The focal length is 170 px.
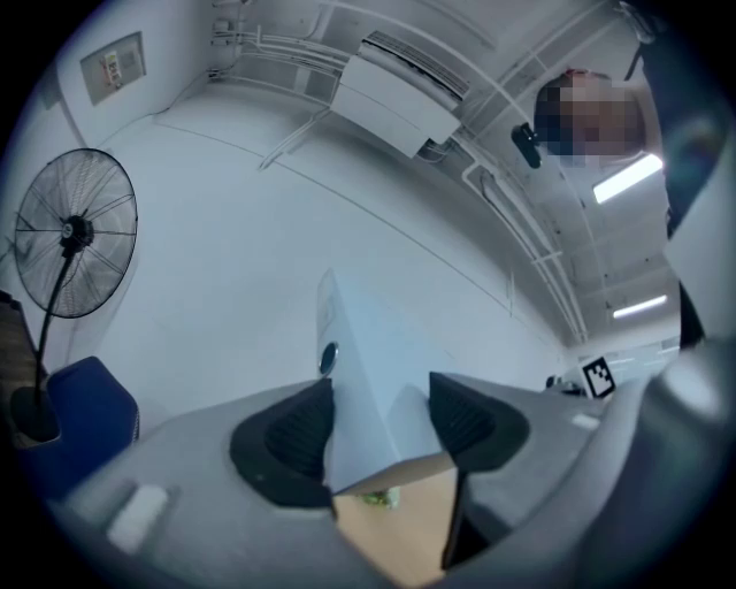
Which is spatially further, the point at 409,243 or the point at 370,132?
the point at 370,132

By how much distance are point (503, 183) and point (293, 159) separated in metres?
1.630

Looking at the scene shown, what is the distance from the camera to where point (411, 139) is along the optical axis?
1126 mm

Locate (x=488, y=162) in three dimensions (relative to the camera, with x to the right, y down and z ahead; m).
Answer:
(0.945, -1.069, 1.083)

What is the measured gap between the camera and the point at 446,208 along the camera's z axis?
1627mm

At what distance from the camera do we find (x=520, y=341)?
1.597m

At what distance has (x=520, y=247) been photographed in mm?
2219

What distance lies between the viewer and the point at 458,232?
1.573 meters

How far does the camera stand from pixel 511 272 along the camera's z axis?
6.127ft

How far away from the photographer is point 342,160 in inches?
48.01

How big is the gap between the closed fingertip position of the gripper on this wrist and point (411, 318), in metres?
0.952

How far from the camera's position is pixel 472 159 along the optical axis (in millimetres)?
1214

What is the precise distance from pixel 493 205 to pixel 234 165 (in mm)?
2029

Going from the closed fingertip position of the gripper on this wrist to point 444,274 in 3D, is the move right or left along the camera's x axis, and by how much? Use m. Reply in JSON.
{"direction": "right", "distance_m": 0.534}

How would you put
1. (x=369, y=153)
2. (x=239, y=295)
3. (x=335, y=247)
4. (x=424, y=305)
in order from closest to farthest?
1. (x=239, y=295)
2. (x=335, y=247)
3. (x=424, y=305)
4. (x=369, y=153)

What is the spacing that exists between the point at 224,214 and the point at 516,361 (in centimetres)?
271.3

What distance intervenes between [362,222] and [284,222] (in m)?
0.481

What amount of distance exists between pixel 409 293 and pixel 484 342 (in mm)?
843

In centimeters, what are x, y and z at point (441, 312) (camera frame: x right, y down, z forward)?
(46.4, 14.2, 115.0)

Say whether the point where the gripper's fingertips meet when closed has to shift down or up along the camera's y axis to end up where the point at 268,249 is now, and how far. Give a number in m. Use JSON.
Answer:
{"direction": "up", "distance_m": 0.270}

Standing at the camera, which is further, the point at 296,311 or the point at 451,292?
the point at 451,292

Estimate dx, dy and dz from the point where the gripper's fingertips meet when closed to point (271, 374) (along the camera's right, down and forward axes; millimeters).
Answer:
(-448, 305, 537)

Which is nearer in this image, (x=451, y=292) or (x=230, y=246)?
(x=230, y=246)

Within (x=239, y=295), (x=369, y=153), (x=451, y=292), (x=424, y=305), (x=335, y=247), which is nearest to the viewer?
(x=239, y=295)

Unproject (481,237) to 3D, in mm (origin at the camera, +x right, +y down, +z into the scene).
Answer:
(1243, -629, 1778)

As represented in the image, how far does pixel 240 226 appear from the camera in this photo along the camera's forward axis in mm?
746

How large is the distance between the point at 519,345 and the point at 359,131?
2902 mm
